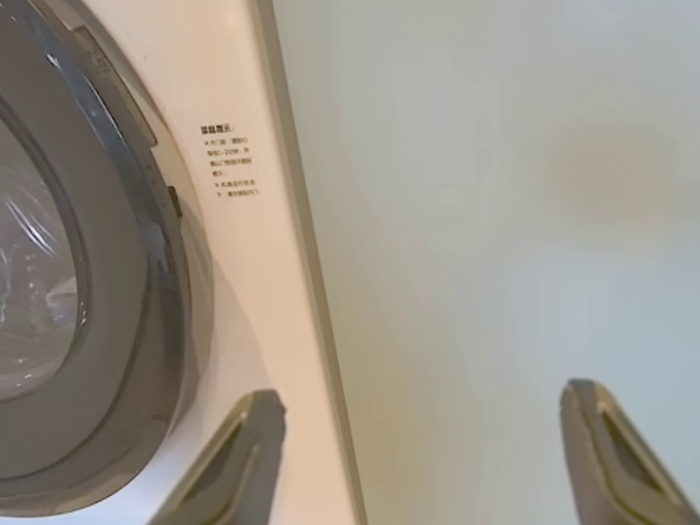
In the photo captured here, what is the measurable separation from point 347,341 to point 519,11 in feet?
0.80

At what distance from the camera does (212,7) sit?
0.41 metres

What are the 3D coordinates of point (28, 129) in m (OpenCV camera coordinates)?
(-0.202, -0.082, 0.451)

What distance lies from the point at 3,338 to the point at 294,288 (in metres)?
0.27

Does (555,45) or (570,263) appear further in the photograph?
(570,263)

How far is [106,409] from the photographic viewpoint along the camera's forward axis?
51.5 centimetres

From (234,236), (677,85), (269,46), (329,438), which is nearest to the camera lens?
(677,85)

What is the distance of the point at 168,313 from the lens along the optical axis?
45.6 cm

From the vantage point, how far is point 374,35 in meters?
0.39

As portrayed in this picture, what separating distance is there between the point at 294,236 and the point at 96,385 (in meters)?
0.20

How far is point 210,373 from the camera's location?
1.711 ft

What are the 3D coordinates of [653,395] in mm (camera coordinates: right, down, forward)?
(209, 92, 444)

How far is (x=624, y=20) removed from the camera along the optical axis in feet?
1.17

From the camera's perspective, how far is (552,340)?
0.45 meters

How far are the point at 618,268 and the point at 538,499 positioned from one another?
0.668 feet

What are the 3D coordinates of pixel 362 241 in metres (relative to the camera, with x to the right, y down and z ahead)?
(0.007, -0.013, 0.448)

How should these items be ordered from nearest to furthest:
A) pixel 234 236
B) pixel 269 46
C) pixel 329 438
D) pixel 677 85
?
pixel 677 85
pixel 269 46
pixel 234 236
pixel 329 438

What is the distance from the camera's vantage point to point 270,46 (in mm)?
410

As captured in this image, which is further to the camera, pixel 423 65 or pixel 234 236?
pixel 234 236

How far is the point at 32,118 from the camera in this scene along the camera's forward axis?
44.4 centimetres

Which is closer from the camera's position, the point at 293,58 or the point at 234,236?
the point at 293,58

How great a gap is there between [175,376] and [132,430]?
0.07 metres

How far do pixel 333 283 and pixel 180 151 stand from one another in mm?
128
